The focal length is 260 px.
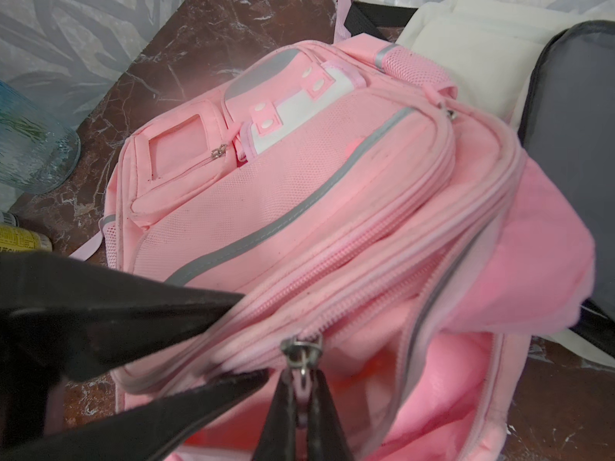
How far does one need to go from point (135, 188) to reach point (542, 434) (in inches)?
17.22

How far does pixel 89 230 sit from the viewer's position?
1.246ft

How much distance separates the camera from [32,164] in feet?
1.266

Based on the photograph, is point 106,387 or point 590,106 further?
point 106,387

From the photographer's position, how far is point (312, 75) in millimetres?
236

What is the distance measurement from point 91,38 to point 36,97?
0.135 meters

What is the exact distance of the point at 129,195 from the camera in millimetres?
262

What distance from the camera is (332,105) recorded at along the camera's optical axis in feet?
0.614

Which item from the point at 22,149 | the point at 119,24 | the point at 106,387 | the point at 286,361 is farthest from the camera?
the point at 119,24

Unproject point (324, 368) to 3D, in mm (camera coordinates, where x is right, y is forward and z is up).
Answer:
(6, 95, -48)

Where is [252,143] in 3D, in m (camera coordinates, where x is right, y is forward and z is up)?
(-0.050, 0.235, 0.074)

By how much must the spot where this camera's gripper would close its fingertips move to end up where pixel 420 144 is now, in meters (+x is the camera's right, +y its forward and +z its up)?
(0.052, 0.021, 0.087)

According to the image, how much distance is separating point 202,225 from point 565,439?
345 mm

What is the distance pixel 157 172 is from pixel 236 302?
0.756 feet

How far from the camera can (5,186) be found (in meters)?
0.405

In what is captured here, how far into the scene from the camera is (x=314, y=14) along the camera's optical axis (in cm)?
42.3

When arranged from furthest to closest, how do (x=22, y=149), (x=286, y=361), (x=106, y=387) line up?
(x=22, y=149) > (x=106, y=387) > (x=286, y=361)

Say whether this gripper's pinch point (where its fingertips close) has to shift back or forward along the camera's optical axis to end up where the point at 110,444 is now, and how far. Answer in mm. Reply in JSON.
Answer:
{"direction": "back", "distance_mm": 31}

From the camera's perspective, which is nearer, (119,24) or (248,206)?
(248,206)

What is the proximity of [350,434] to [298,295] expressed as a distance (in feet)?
0.163

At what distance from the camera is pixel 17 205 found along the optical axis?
0.420m

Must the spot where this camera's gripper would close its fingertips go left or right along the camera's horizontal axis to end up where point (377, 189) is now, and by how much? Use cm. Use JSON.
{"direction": "right", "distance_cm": 3.2}

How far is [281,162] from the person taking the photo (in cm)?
18.0

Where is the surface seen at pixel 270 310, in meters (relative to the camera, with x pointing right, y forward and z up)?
(-0.014, 0.098, -0.028)

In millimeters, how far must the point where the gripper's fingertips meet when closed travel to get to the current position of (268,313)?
25

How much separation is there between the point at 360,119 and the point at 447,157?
71 mm

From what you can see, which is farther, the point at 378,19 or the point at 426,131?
the point at 378,19
